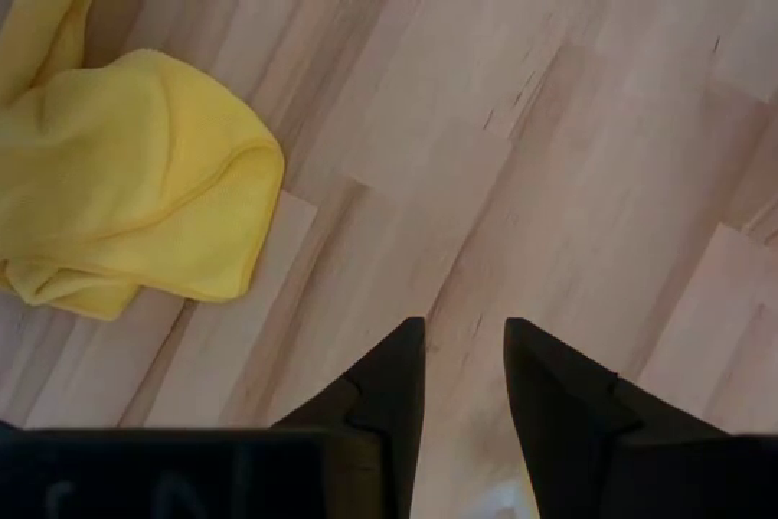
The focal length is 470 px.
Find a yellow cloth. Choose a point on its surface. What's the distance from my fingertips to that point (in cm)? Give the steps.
Where the fingertips would meet: pixel (473, 346), depth: about 11.0 cm
Yellow cloth: pixel (110, 188), depth: about 27.4 cm
Forward = object depth - fingertip depth = 27.4 - 11.0 = 16.4 cm
Right of the fingertips: about -19.9 cm
Down from the fingertips: about -6.4 cm
Straight-line distance = sqrt(forward^2 + right^2 + down^2) = sqrt(16.4^2 + (-19.9)^2 + (-6.4)^2) = 26.6 cm
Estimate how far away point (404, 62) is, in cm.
29.1
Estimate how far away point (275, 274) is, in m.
0.295
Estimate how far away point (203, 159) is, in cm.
28.2
